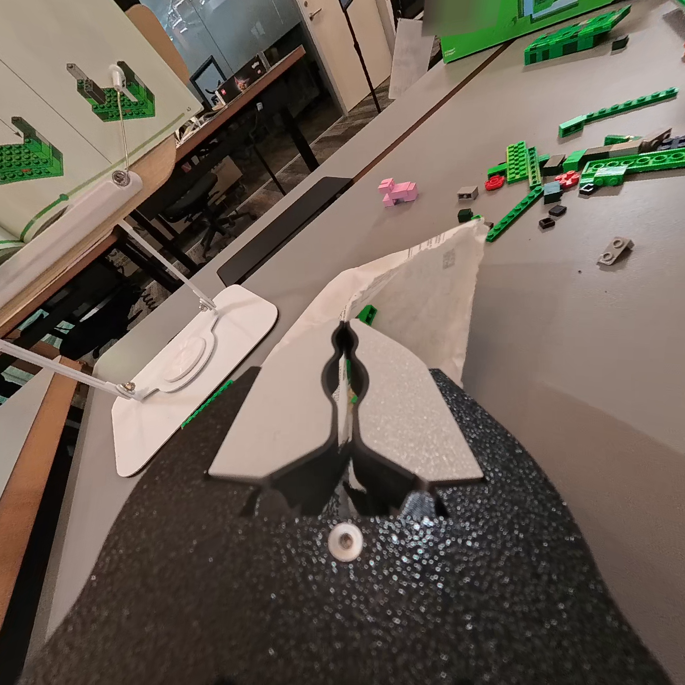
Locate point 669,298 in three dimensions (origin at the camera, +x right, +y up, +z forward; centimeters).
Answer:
(16.8, 2.3, 14.8)

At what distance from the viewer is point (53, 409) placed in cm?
38.4

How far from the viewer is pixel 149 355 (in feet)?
1.38

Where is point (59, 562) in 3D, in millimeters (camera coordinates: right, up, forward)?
(-248, -192, 251)

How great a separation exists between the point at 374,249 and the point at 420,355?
18.0cm

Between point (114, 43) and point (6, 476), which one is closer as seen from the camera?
point (114, 43)

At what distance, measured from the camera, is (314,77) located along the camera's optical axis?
3.34 meters

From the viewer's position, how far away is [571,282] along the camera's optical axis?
0.18 metres

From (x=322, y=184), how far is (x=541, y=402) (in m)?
0.48

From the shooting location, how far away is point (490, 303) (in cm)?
19.7

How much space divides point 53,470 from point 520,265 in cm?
55.5

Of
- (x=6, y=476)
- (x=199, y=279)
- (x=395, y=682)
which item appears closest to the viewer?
(x=395, y=682)

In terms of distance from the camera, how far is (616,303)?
6.27 inches

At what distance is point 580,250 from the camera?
0.19 m

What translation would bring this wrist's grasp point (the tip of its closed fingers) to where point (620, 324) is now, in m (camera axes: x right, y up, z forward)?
(0.146, 0.000, 0.008)

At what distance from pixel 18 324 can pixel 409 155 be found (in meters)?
1.83

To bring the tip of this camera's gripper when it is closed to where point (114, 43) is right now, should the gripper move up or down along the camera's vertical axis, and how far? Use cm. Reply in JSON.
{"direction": "up", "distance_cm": 23.8}

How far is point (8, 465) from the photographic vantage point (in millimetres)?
306

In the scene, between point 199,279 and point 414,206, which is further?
point 199,279

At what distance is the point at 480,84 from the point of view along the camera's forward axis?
421 mm

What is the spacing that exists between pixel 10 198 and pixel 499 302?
0.35m

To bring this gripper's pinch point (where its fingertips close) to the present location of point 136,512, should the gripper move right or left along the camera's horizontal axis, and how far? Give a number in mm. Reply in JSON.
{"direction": "left", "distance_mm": 41}

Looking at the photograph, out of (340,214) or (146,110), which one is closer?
(146,110)

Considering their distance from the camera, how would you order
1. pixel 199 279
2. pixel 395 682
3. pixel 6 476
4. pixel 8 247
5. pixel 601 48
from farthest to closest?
pixel 199 279
pixel 601 48
pixel 6 476
pixel 8 247
pixel 395 682

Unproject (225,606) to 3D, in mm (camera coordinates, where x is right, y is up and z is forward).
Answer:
(-17, -39, 42)

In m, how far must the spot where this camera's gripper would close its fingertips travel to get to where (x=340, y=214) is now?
0.30

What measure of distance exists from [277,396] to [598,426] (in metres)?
0.15
